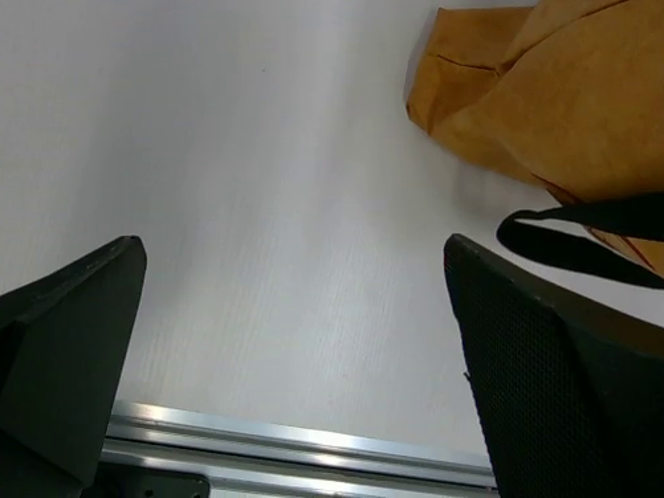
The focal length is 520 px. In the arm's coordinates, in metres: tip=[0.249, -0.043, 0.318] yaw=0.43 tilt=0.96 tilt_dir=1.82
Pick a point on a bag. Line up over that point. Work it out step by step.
Bag: at (569, 94)
Where the gripper would land: (205, 227)
Error right in the image ≈ 0.212 m
Error up in the image ≈ 0.085 m
Image right, in the arm's axes = (cos(yaw), sin(yaw)) = (cos(0.43), sin(0.43)) = (0.909, 0.417)
Image up, in the arm's axes = (-sin(yaw), cos(yaw)) = (-0.417, 0.909)
Move = error right × image right + error up × image up = 0.212 × (0.909, 0.417) + 0.085 × (-0.417, 0.909) = (0.157, 0.166) m
New position = tip + move = (0.249, -0.043) + (0.157, 0.166) = (0.406, 0.123) m
Length of the move = √(0.157² + 0.166²) = 0.228 m
Lined up before the move (within 0.02 m)? 0.228 ≥ 0.02, so no
